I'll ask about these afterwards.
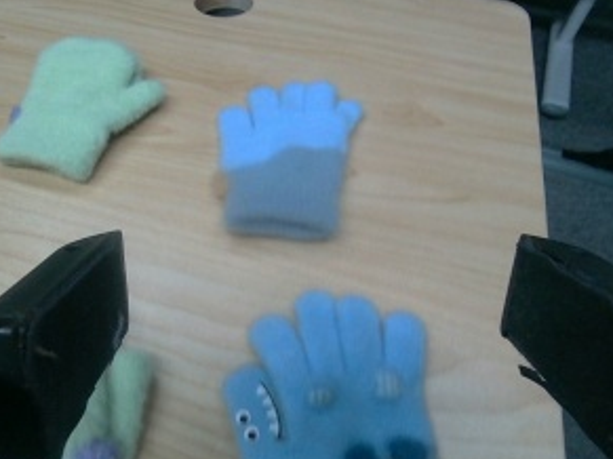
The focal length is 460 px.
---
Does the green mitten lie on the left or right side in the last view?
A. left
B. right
A
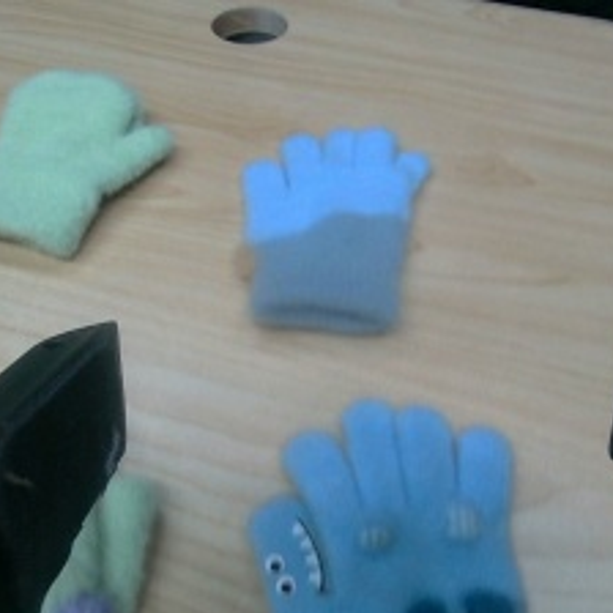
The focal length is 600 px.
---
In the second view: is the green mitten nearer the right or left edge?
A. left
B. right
A
